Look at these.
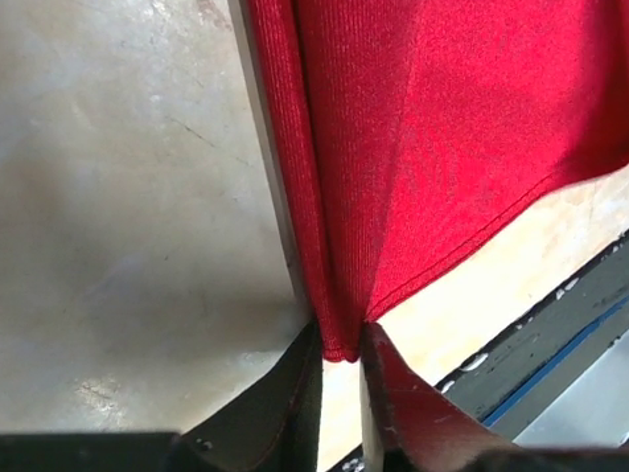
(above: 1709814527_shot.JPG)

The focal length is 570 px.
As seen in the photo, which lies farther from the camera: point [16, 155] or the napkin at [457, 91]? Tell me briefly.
It would be the napkin at [457, 91].
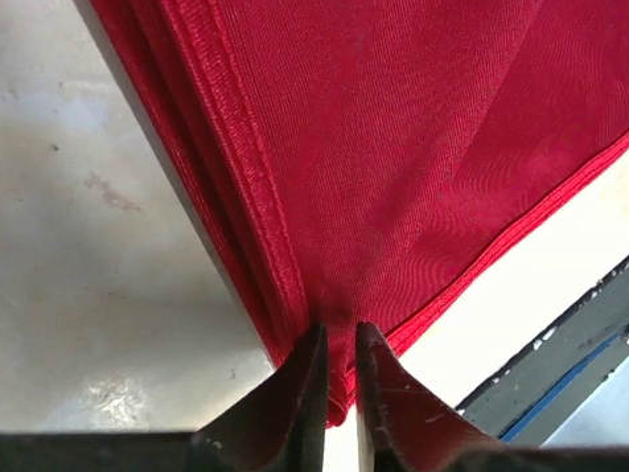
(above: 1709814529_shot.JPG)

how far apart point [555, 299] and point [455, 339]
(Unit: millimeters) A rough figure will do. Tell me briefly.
Close to 75mm.
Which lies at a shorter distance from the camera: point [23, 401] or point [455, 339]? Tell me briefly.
Closer: point [23, 401]
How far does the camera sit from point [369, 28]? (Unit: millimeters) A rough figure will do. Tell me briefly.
Approximately 114mm.
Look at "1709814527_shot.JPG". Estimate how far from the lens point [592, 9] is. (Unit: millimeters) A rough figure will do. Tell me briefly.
Roughly 154mm.
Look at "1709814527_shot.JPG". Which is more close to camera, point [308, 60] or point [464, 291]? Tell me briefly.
Point [308, 60] is in front.
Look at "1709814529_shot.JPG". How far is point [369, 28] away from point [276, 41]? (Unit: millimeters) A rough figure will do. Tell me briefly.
Somewhere around 22mm.
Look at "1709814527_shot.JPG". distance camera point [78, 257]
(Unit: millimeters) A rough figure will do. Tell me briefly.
96mm from the camera.
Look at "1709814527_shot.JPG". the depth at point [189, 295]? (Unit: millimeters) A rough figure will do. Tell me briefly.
Somewhere near 116mm.
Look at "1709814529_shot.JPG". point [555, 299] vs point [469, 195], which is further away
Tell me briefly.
Point [555, 299] is further away.
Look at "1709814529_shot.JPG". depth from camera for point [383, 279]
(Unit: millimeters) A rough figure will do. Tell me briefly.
It's about 156mm away.
